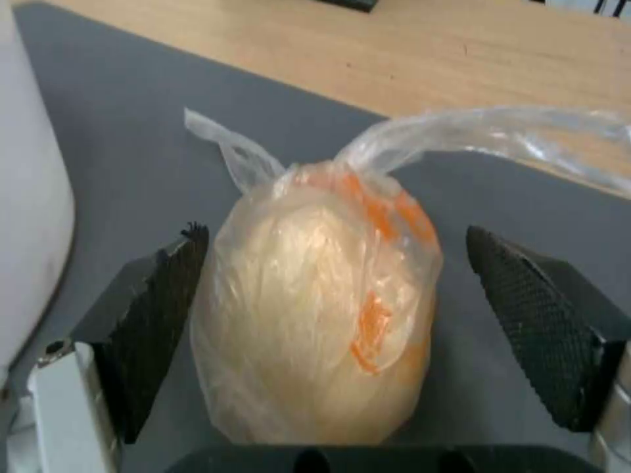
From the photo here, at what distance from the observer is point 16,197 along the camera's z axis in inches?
4.99

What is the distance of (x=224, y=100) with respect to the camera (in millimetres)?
233

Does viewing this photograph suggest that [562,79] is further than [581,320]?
Yes

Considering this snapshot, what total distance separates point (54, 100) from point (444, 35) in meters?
0.323

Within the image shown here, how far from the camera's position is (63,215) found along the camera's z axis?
0.514 feet

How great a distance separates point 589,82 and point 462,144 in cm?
14.6

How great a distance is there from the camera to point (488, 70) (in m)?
0.264

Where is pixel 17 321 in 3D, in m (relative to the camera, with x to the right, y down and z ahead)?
(-0.124, 0.027, 0.132)

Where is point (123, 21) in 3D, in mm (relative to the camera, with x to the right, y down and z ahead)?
(-184, -154, 306)

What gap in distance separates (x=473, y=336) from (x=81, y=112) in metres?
0.267

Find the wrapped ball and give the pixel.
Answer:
(315,316)

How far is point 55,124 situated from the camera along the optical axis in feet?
0.713

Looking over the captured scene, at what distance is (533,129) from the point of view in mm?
217

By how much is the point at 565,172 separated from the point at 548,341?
154 millimetres

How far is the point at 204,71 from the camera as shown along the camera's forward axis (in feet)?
0.830

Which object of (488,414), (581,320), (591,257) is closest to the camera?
(581,320)

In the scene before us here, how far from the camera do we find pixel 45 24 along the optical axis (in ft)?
0.968

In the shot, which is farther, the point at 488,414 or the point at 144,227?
the point at 144,227
